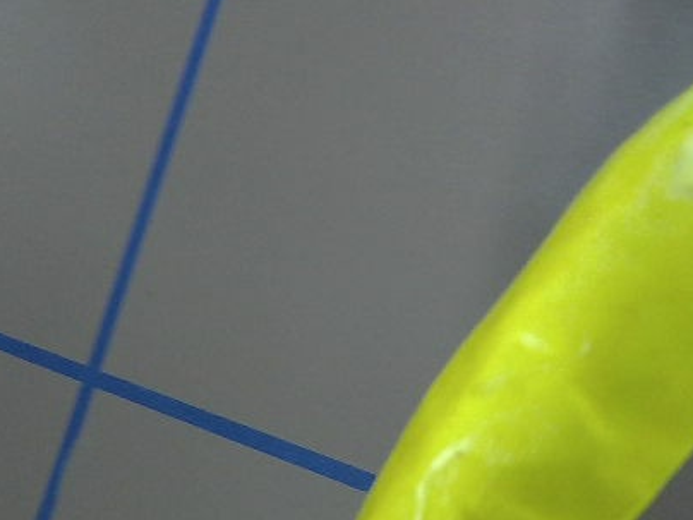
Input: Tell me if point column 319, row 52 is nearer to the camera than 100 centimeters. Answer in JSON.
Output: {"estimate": true}
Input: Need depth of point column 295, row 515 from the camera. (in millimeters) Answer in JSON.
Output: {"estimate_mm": 401}
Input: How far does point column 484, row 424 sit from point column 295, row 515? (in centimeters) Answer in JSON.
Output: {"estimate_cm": 29.4}
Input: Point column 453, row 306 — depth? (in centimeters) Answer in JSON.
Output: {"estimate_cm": 40.2}
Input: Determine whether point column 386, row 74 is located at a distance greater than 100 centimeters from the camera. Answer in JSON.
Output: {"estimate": false}
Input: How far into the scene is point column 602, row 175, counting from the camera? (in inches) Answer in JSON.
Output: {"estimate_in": 5.9}
